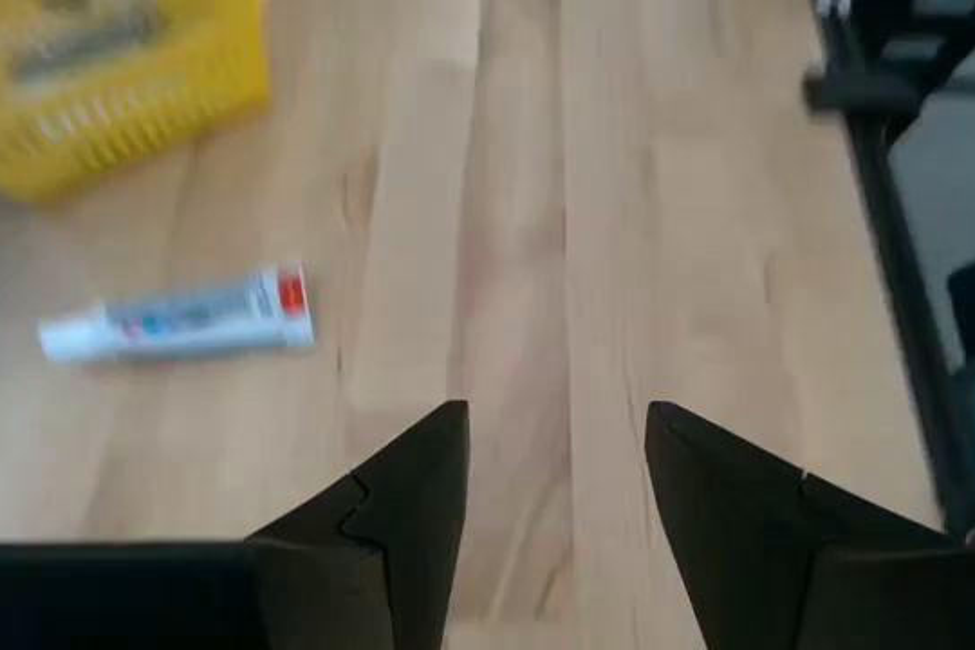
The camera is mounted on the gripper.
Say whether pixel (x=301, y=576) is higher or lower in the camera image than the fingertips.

In the camera image, pixel (x=301, y=576) appears lower than the fingertips.

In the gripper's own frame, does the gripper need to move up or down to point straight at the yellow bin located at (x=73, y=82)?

The gripper should go up.

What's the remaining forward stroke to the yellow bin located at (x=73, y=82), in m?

Around 0.16 metres to go.

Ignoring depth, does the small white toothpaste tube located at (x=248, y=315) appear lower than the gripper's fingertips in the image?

No.

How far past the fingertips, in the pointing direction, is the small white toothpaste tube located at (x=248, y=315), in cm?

13 centimetres along the approach axis.

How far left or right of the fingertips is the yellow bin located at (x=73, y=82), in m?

Best guess: 0.19 metres to the left.

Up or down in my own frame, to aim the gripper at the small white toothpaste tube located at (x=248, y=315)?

The gripper should go down.

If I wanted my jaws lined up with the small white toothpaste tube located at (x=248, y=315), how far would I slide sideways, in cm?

Best guess: 12 centimetres to the left.

